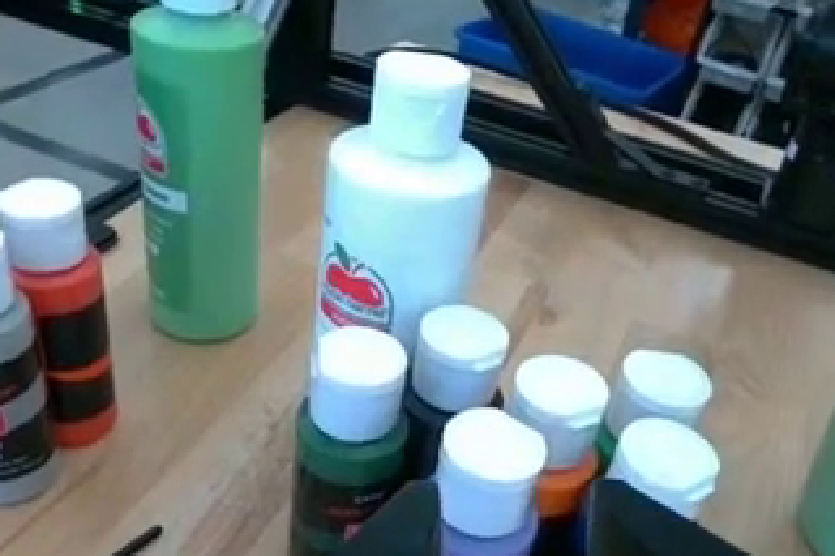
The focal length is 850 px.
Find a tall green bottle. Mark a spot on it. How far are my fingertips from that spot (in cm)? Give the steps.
Where the fingertips would meet: at (512, 516), depth ≈ 10.9 cm
Tall green bottle: at (197, 40), depth ≈ 30.5 cm
Ahead = object depth − fingertip depth = 30.5 − 10.9 = 19.6 cm
Right of the fingertips ≈ -9.4 cm
Down from the fingertips ≈ -13.8 cm
Distance = √(ahead² + right² + down²) = √(19.6² + (-9.4)² + (-13.8)²) = 25.7 cm
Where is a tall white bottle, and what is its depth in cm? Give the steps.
Position in the image: (405, 170)
Opposite edges: (326, 188), (480, 213)
Span in the image = √((480 − 326)² + (213 − 188)²) = 156 px
True span ≈ 4.6 cm
Distance = focal length × true span ÷ span in the image = 850 × 4.6 ÷ 156 = 25.1 cm
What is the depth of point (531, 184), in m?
0.56
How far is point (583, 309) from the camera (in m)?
0.45
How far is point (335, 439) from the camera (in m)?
0.24
